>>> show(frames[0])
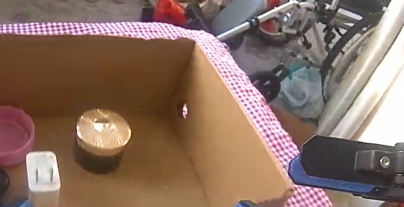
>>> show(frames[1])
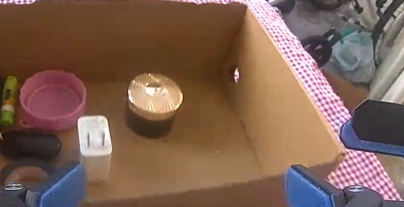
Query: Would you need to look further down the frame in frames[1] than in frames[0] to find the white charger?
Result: no
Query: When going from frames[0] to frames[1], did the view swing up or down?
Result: down
